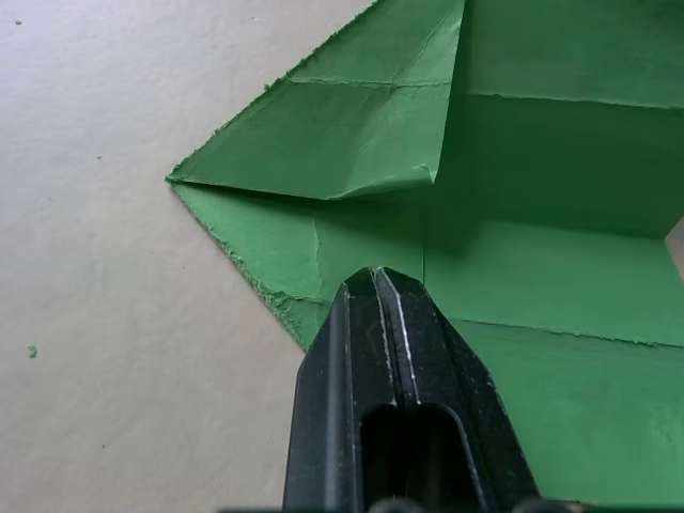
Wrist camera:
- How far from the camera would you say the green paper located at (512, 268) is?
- around 11cm
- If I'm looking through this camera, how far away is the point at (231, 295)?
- around 10cm
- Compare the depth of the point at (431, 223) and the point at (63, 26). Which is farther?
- the point at (63, 26)
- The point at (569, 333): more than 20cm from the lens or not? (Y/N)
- N
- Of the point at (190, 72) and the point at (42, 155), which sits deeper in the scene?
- the point at (190, 72)
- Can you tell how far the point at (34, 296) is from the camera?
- around 9cm
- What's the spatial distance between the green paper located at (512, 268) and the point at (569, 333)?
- around 2cm
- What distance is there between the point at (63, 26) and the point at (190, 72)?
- around 5cm
